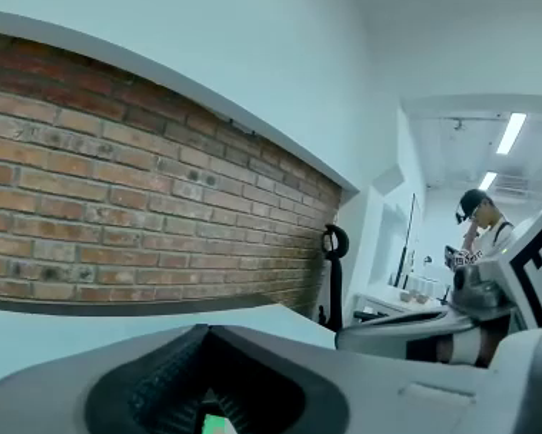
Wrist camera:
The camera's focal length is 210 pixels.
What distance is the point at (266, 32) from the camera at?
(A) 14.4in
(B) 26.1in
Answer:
B
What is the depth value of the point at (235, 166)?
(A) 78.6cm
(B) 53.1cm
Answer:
A
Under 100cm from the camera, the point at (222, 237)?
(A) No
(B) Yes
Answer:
B
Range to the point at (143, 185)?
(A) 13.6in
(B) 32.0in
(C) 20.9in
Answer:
C
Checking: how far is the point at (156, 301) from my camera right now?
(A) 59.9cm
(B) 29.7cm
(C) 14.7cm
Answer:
A
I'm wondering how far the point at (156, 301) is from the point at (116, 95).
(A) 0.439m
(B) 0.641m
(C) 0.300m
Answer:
B
